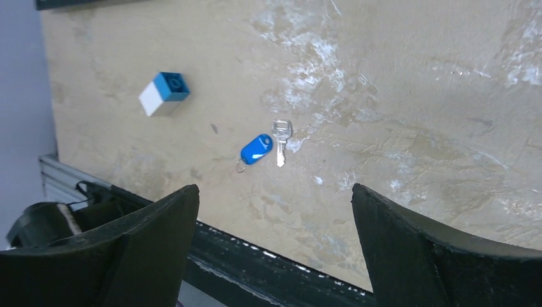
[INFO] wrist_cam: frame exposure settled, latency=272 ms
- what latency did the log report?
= 272 ms
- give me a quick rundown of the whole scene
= A silver key lies on a worn beige surface next to a blue-headed item that looks like another key. A small blue and white block sits off to the upper left. Dark gripper fingers come in from the bottom, and there's some black equipment at the lower left.
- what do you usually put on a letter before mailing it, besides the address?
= a postage stamp
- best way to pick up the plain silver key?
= Grip it by the wide head and close slowly, since it's thin and lies flat on the surface.
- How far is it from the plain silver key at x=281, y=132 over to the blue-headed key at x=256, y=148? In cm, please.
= 3.7
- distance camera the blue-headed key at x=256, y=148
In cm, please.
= 33.7
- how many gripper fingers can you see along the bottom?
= two
